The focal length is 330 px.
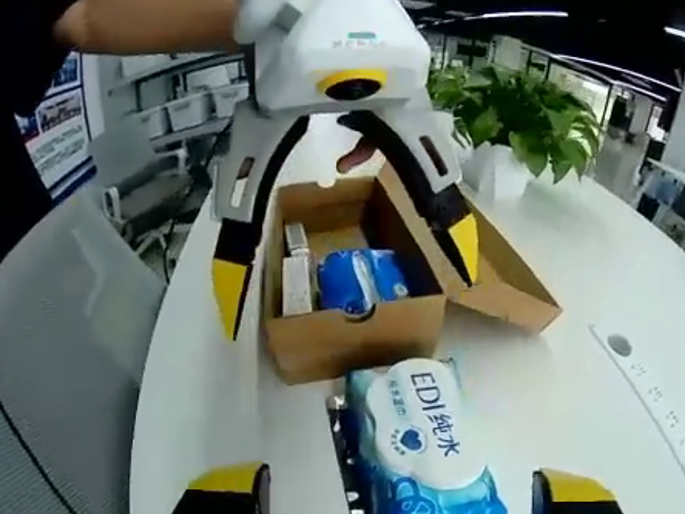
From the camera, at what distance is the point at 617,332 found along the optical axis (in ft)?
1.05

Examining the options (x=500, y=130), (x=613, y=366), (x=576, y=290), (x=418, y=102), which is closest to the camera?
(x=418, y=102)

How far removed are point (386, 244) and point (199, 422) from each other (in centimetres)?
31.2

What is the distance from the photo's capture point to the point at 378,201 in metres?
0.48

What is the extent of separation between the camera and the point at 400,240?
38.2 centimetres

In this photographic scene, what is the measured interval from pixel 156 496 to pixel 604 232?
0.89 metres

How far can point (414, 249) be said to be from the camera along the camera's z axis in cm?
34.1

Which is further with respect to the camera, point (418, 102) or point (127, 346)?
point (127, 346)

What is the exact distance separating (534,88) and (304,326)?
0.60 metres

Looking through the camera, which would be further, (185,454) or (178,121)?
(178,121)

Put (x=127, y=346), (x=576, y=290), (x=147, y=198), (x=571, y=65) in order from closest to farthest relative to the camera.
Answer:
(x=127, y=346)
(x=576, y=290)
(x=147, y=198)
(x=571, y=65)

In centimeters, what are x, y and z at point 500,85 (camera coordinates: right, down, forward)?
(27.9, -34.8, 51.5)

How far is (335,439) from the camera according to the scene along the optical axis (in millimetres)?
249

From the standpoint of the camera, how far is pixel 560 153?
52.9 cm

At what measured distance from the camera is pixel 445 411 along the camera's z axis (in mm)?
199

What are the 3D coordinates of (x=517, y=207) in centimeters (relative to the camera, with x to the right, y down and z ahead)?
(36.7, -12.0, 62.3)

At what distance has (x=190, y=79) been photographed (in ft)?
9.59

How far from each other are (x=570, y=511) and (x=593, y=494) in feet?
0.04

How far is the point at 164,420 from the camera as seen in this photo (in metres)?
0.27

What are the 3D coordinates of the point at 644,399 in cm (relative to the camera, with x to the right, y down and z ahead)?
(35.1, 15.2, 23.0)

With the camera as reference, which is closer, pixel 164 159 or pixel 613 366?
pixel 613 366

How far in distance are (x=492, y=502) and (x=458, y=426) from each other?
60mm

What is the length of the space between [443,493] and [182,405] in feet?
0.87
